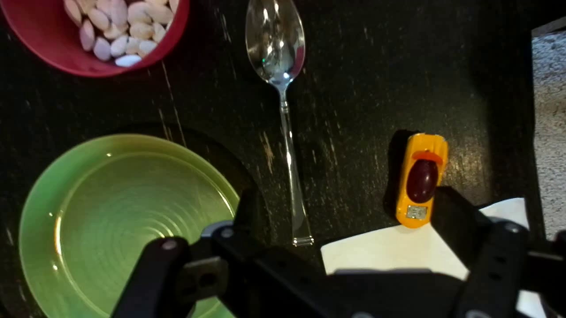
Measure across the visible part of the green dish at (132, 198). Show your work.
Physical span ≈ 17.6 cm
Edge pixels: (26, 282), (192, 151)
Apparent span = √((192 - 26)² + (282 - 151)²) = 211 px
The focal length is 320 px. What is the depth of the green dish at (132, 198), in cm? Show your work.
Depth = focal length × physical span / apparent span = 320 × 17.6 / 211 = 26.7 cm
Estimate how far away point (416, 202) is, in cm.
23.9
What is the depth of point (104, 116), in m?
0.259
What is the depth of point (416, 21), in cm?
23.8
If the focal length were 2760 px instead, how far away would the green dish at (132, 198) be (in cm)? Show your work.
Depth = focal length × physical span / apparent span = 2760 × 17.6 / 211 = 230.2 cm
